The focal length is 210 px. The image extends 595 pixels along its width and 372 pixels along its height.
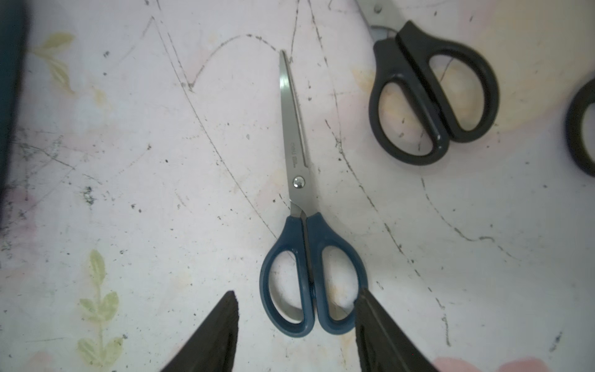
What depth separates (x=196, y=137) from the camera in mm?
147

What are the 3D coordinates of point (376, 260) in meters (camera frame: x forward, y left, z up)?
(0.134, -0.052, -0.047)

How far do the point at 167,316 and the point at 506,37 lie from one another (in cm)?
27.7

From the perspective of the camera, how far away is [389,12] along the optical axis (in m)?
0.125

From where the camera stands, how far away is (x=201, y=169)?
5.78 inches

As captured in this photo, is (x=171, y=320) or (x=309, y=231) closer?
(x=309, y=231)

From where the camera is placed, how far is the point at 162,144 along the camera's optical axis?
150mm

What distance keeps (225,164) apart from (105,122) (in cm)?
9.9

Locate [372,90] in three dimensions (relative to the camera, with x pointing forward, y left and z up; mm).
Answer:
(125, -46, 51)

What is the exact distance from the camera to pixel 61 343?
167 mm

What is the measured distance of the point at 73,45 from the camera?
0.157 meters

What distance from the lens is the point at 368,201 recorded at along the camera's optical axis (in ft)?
0.436

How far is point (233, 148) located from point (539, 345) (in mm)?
218

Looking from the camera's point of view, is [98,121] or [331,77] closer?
[331,77]

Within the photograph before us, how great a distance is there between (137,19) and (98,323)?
21.6 cm

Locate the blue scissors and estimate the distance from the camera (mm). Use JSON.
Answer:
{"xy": [297, 180], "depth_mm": 134}

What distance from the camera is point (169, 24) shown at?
0.481 ft
